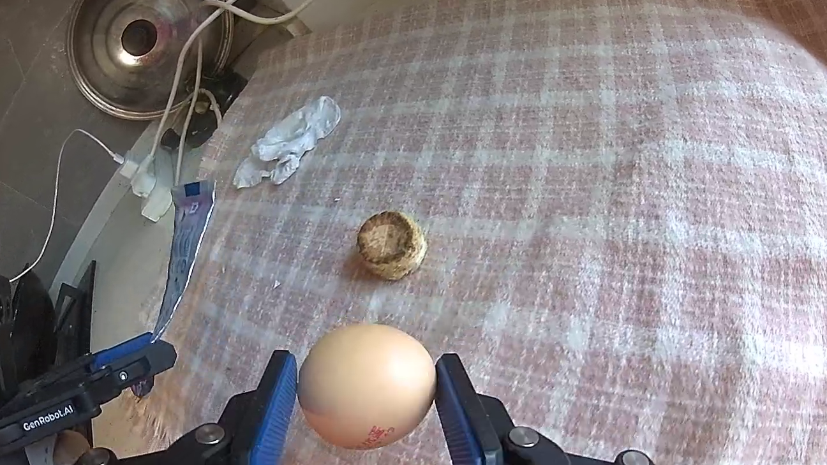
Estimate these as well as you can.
Query: Which way would a fan aimed from the steel pot lid located at <147, 34> at the brown eggshell located at <368, 384> push the air, left or right as seen by the camera?
Result: right
Query: In the picture, is moving to the steel pot lid located at <147, 34> from the centre a move towards or away from the right edge?
Result: away from
Query: Suppose a robot must pull the pink checked cloth located at <612, 171>, not push it, so it ends up further off-centre in the image. Which side of the pink checked cloth located at <612, 171> should the gripper hold, right or left?
Result: right
Query: If a gradient fades the image to black at its top edge, which of the brown eggshell located at <368, 384> or the steel pot lid located at <147, 34> would be dimmed more?
Result: the steel pot lid
Query: Imagine walking toward the camera from a point far beyond both objects along its line of sight. Which would you reach second, the brown eggshell located at <368, 384> or the steel pot lid located at <147, 34>?
Result: the brown eggshell
Query: Using a heat-style depth colormap where near is light and far is dark, would the steel pot lid located at <147, 34> or the brown eggshell located at <368, 384> be the lighter patch? Answer the steel pot lid located at <147, 34> or the brown eggshell located at <368, 384>.
Result: the brown eggshell
